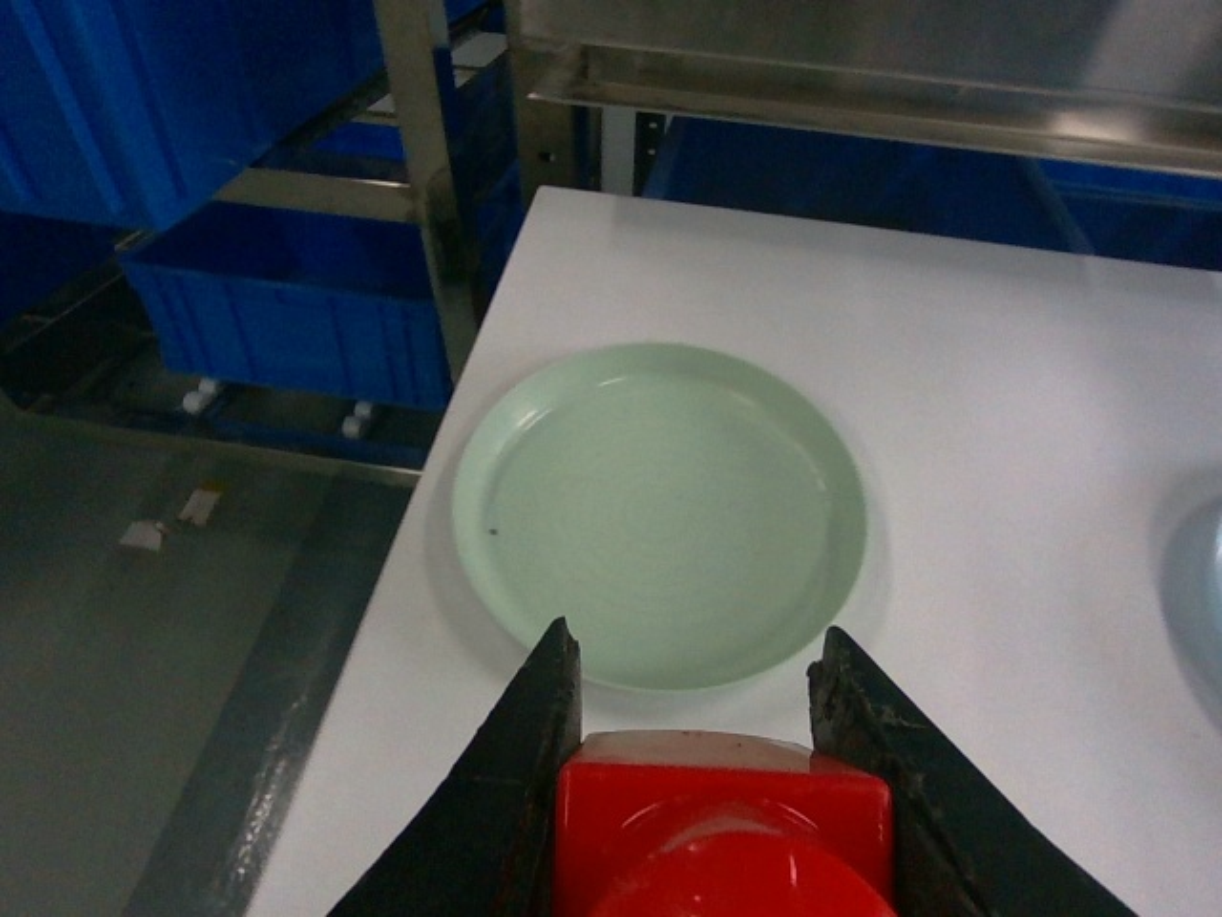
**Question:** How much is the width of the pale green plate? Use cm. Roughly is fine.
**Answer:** 18

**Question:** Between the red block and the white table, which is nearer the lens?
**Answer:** red block

